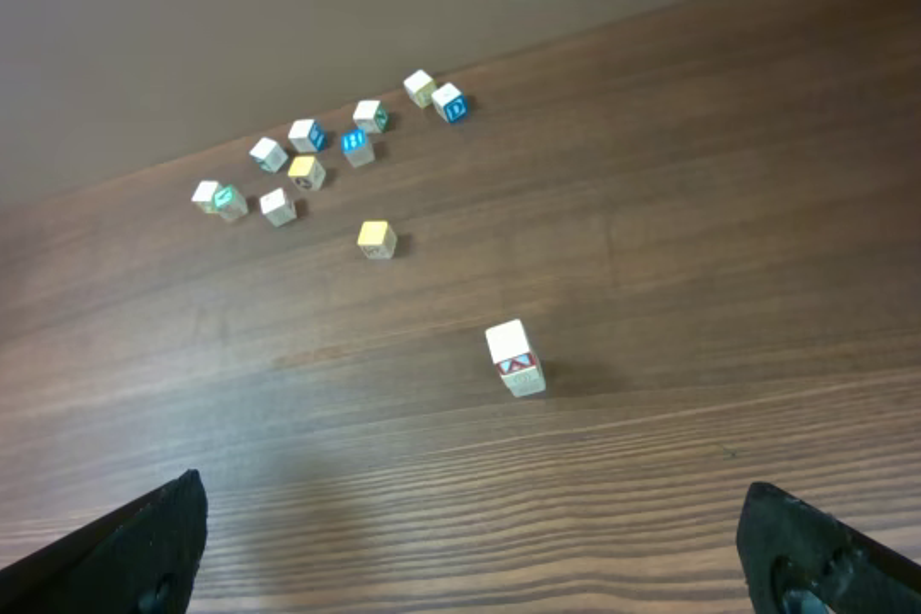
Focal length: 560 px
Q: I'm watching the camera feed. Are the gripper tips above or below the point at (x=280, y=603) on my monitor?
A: Above
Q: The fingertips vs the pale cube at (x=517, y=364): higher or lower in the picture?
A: Lower
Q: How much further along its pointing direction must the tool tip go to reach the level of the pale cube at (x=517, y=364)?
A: About 0.31 m
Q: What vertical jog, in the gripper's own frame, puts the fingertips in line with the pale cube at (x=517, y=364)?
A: 0.15 m down
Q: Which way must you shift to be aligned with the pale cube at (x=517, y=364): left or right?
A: Right
